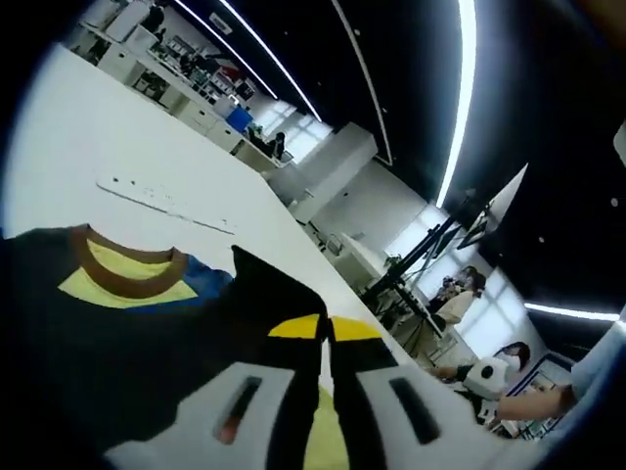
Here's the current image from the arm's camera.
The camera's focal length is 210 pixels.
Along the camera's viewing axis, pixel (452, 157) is 2.35 m out.
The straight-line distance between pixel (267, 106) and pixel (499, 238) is 7.61 m.
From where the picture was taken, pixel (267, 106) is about 5.69 m away.
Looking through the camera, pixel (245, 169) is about 0.82 m away.
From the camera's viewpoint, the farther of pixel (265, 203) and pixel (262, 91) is pixel (262, 91).
